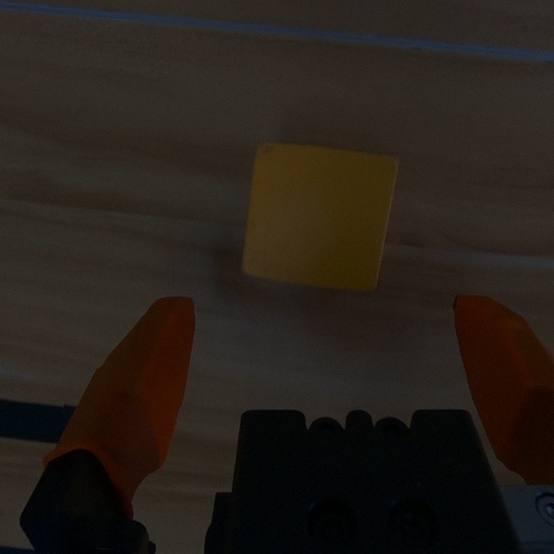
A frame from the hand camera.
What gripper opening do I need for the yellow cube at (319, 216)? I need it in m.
0.039
